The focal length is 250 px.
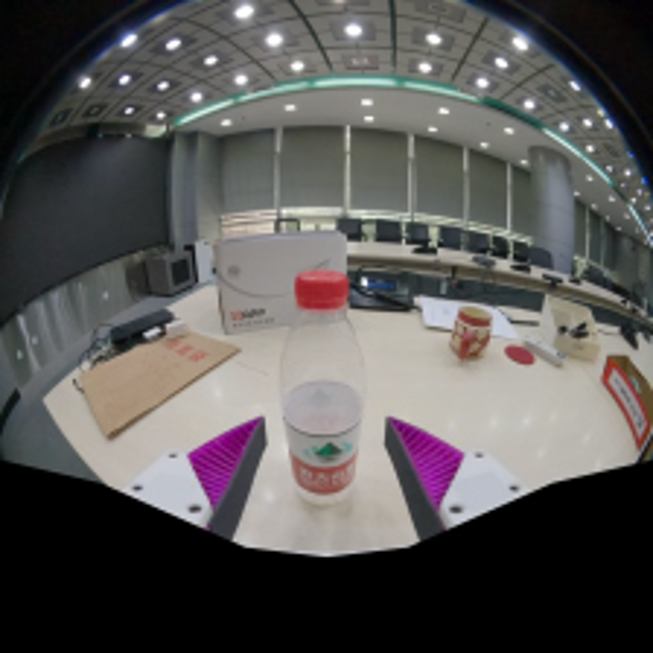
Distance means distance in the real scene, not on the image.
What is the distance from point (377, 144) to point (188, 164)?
3.79 meters

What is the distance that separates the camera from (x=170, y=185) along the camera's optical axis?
3.25 m

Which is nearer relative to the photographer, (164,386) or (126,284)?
(164,386)

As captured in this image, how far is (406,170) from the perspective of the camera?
4.46 m

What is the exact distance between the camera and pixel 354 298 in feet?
2.47

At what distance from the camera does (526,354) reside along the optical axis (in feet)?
1.58

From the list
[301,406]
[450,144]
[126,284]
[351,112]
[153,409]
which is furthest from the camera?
[450,144]

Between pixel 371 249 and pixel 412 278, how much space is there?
420 millimetres

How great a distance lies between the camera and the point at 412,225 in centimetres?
464.5

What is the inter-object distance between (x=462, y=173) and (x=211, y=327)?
6.08 meters

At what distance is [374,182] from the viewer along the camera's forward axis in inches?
180.42

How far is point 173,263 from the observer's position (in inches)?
128.77

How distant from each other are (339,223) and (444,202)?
245.3 cm

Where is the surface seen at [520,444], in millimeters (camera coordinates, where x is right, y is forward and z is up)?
(281, 256, -175)

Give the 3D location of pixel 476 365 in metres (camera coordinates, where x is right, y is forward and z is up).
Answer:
(0.305, 0.455, -0.084)

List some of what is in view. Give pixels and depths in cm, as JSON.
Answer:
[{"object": "white table", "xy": [467, 409], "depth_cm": 34.5}]

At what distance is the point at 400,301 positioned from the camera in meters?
0.72

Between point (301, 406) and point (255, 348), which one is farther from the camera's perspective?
point (255, 348)
